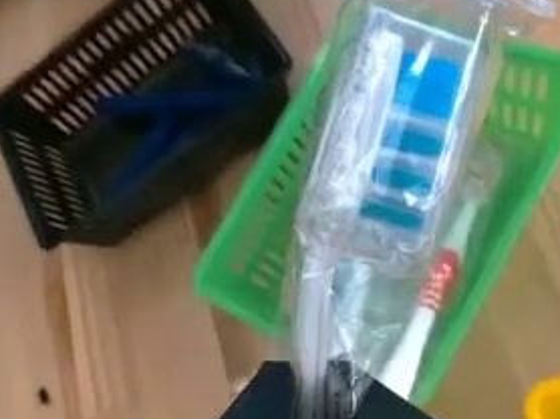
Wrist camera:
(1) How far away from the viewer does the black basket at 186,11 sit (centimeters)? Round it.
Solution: 40 cm from the camera.
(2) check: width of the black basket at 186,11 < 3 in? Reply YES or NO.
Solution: NO
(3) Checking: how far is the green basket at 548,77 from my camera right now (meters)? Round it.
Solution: Approximately 0.27 m.
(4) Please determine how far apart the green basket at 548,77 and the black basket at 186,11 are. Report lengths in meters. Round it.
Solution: Estimated: 0.22 m.
